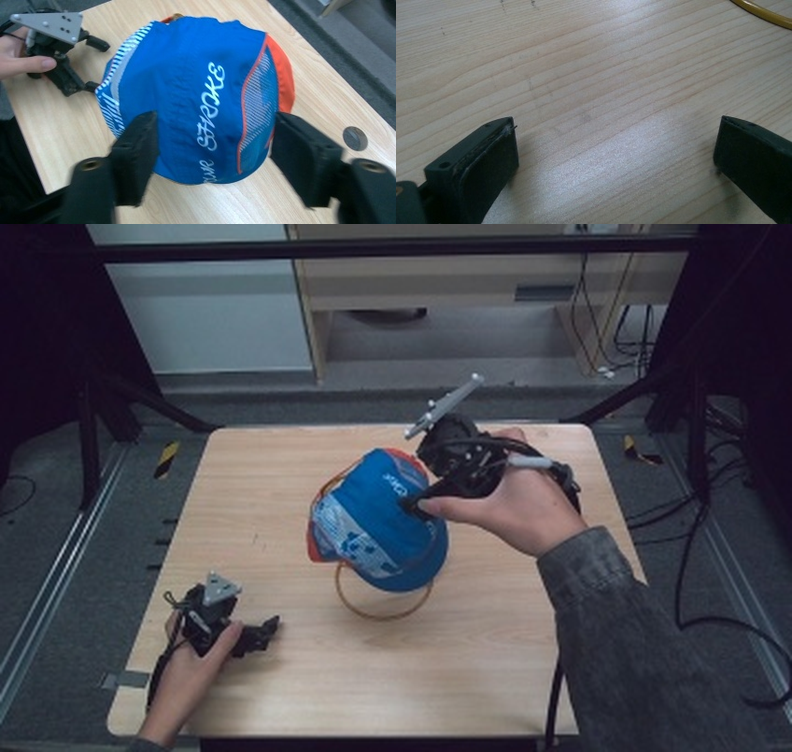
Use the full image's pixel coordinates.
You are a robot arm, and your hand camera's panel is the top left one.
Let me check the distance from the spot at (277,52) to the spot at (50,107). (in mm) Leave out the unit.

395

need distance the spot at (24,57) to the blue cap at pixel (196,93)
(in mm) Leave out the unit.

335

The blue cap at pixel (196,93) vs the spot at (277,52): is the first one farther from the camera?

No

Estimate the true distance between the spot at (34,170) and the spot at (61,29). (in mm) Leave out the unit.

272

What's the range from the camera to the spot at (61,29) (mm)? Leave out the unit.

285

